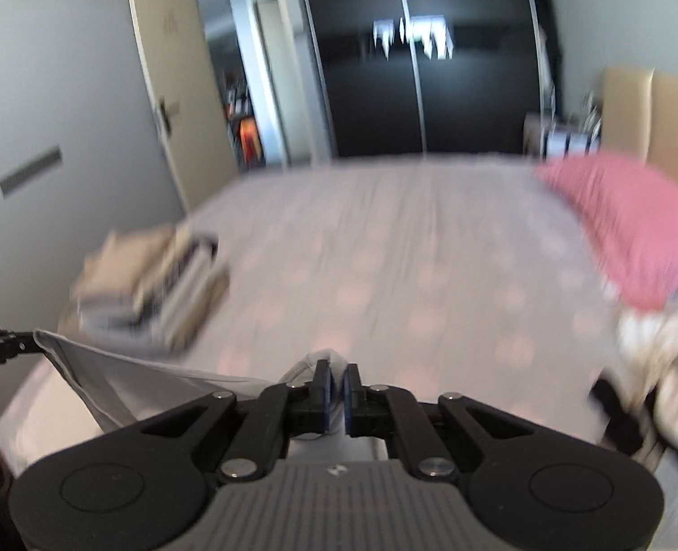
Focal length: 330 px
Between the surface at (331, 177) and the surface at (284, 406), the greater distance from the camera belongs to the surface at (331, 177).
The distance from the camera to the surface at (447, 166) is 1300 mm.
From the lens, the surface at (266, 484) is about 49 mm away.
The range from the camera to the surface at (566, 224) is 784 mm.
